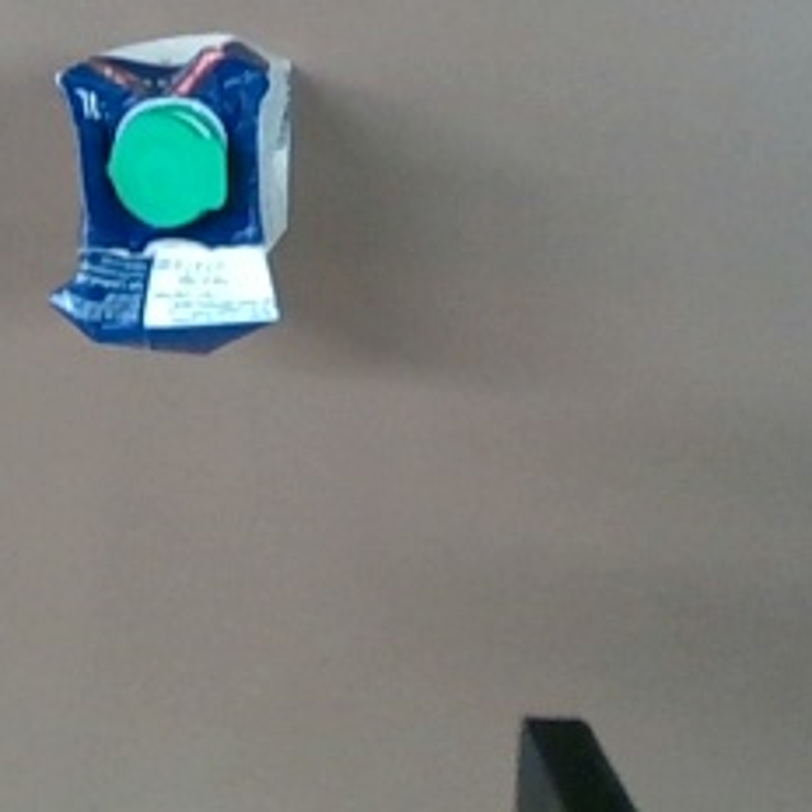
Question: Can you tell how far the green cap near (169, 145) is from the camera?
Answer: Approximately 358 mm

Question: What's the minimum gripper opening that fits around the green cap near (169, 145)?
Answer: Approximately 32 mm

